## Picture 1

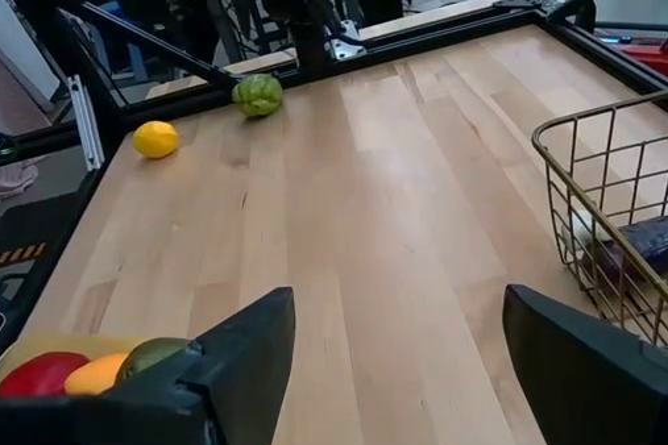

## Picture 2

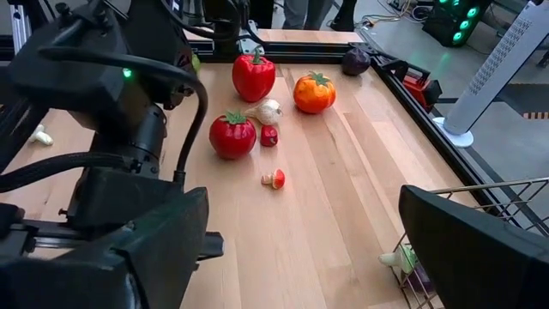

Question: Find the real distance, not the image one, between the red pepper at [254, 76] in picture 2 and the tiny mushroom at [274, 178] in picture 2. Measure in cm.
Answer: 20.3

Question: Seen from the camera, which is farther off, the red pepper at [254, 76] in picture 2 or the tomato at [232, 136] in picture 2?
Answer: red pepper

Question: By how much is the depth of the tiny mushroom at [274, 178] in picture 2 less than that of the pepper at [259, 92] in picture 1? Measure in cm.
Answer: 21.0

